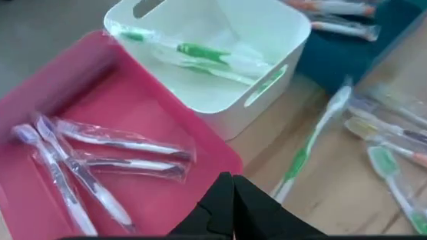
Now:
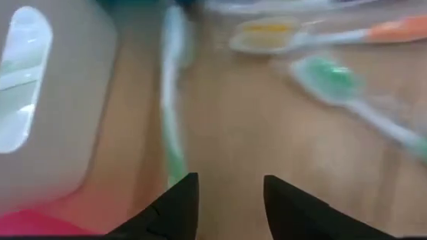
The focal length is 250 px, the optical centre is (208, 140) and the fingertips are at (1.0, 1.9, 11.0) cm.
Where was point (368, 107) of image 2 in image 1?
[395, 185]
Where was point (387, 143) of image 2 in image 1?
[397, 206]
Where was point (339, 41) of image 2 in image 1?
[397, 149]
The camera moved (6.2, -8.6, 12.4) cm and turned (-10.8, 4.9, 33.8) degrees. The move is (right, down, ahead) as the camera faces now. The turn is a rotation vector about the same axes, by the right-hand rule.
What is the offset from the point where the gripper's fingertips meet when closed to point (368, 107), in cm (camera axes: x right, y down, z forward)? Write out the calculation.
Same point in image 1: (395, 185)
Lens distortion: small
Without the rotation = (395, 185) rotated by (10.8, -4.9, -33.8) degrees = (349, 38)
Parallax in y = 38 - 107 = -69 px
Pixels from centre = 38 - 140 = -102 px
Depth = (focal length × move down - pixels from centre × move ahead) / parallax = (250 × (-8.6) - (-102) × 12.4) / (-69) = (-2150 - (-1264.8)) / (-69) = -885.2 / (-69) = 12.8 cm
Right of the camera = (x - centre x) × depth / focal length = (368 - 208) × 12.8 / 250 = 8.2 cm
Down from the camera = (y - centre y) × depth / focal length = (107 - 140) × 12.8 / 250 = -1.7 cm
Offset = (right, down, depth) - fingertips = (8.2, -1.7, 12.8) - (1.0, 1.9, 11.0) = (7.2, -3.6, 1.8) cm
Between the fingers? no
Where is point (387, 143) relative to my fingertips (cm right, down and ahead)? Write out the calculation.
Same point in image 1: (397, 206)
Lens distortion: small
Without the rotation = (397, 206) rotated by (10.8, -4.9, -33.8) degrees = (359, 54)
Parallax in y = 54 - 143 = -89 px
Pixels from centre = 54 - 140 = -86 px
Depth = (focal length × move down - pixels from centre × move ahead) / parallax = (250 × (-8.6) - (-86) × 12.4) / (-89) = (-2150 - (-1066.4)) / (-89) = -1083.6 / (-89) = 12.2 cm
Right of the camera = (x - centre x) × depth / focal length = (387 - 208) × 12.2 / 250 = 8.7 cm
Down from the camera = (y - centre y) × depth / focal length = (143 - 140) × 12.2 / 250 = 0.1 cm
Offset = (right, down, depth) - fingertips = (8.7, 0.1, 12.2) - (1.0, 1.9, 11.0) = (7.7, -1.8, 1.2) cm
Between the fingers? no
